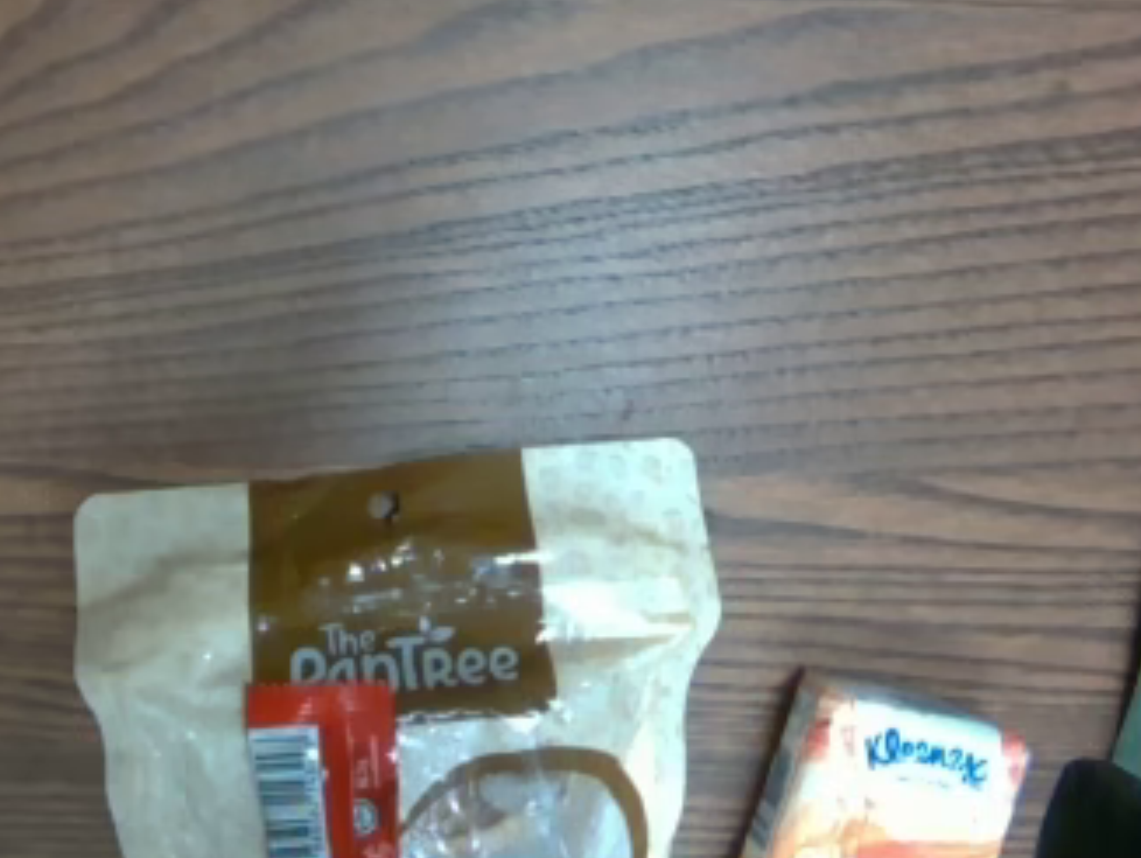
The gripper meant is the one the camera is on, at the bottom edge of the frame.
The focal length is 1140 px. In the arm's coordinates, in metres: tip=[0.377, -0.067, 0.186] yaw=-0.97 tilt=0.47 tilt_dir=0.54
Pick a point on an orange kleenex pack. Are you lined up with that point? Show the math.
Orange kleenex pack: pixel (894, 775)
Going straight down, the gripper lands at: (382, 575)
Offset right in the picture ≈ 0.120 m
Offset up in the picture ≈ -0.045 m
Picture right, in the arm's axes = (cos(yaw), sin(yaw)) = (cos(-0.97), sin(-0.97)) = (0.565, -0.825)
Picture up, in the arm's axes = (-sin(yaw), cos(yaw)) = (0.825, 0.565)
Move = offset right * picture right + offset up * picture up = 0.120 * (0.565, -0.825) + (-0.045) * (0.825, 0.565) = (0.031, -0.124) m
Goal = tip + move = (0.377, -0.067) + (0.031, -0.124) = (0.408, -0.191) m
Distance to move = sqrt(0.031^2 + (-0.124)^2) = 0.128 m
Lined up (within 0.02 m)? 0.128 >= 0.02, so no
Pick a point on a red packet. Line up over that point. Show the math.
Red packet: pixel (320, 730)
Going straight down, the gripper lands at: (382, 575)
Offset right in the picture ≈ -0.013 m
Offset up in the picture ≈ -0.033 m
Picture right, in the arm's axes = (cos(yaw), sin(yaw)) = (cos(-0.97), sin(-0.97)) = (0.565, -0.825)
Picture up, in the arm's axes = (-sin(yaw), cos(yaw)) = (0.825, 0.565)
Move = offset right * picture right + offset up * picture up = -0.013 * (0.565, -0.825) + (-0.033) * (0.825, 0.565) = (-0.035, -0.008) m
Goal = tip + move = (0.377, -0.067) + (-0.035, -0.008) = (0.342, -0.075) m
Distance to move = sqrt((-0.035)^2 + (-0.008)^2) = 0.036 m
Already lined up (within 0.02 m)? 0.036 >= 0.02, so no
